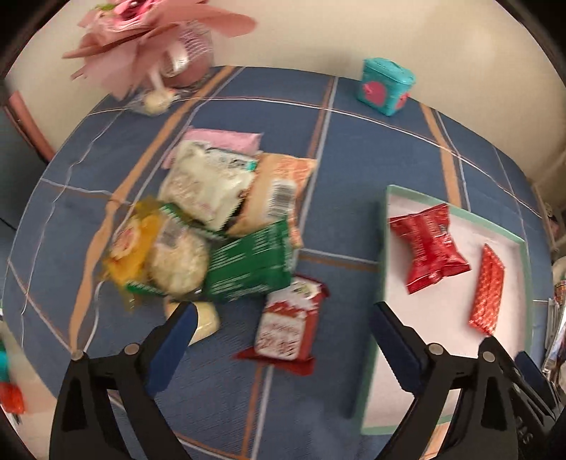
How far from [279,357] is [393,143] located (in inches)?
11.83

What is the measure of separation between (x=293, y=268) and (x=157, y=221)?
124 mm

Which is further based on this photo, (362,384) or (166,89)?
(166,89)

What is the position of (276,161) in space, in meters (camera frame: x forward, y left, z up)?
(0.189, 0.005, 0.074)

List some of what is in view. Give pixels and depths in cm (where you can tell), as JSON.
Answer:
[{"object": "pink bouquet", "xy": [156, 39]}, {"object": "red-and-white packet", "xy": [288, 326], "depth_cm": 15.2}, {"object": "teal toy box", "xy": [386, 87], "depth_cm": 24.6}, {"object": "crumpled red snack bag", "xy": [428, 251], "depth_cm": 16.0}, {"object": "flat red patterned bar", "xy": [488, 290]}]

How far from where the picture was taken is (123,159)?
9.69 inches

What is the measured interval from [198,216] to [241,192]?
4.3 cm

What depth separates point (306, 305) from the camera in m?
0.158

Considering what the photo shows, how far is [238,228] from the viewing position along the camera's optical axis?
181 millimetres

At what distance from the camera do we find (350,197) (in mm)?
222

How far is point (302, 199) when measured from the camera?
22.0 cm

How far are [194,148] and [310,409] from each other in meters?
0.255

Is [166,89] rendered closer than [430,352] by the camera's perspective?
No

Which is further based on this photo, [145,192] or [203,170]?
[145,192]

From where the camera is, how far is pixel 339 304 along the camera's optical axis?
0.593 feet

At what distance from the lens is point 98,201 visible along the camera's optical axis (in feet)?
0.712

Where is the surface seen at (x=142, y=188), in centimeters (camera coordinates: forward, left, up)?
(22.5, 17.5, 6.8)

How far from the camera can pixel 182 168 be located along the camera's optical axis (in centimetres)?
17.6
